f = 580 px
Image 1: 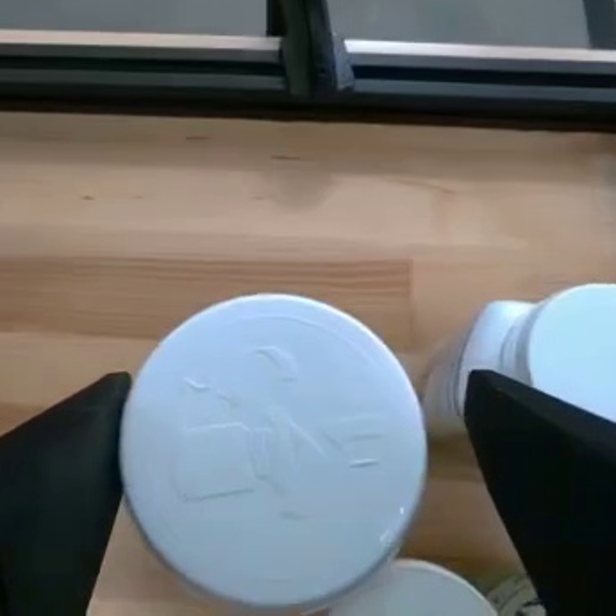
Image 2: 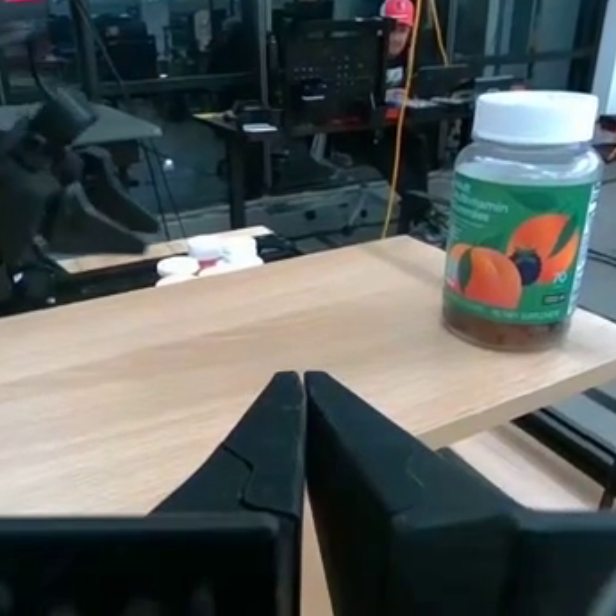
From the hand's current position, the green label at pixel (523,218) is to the right.
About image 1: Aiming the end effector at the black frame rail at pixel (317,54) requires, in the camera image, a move up.
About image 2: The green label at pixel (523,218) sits 10.2 inches from the camera.
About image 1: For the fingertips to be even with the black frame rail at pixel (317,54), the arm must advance 5.7 inches.
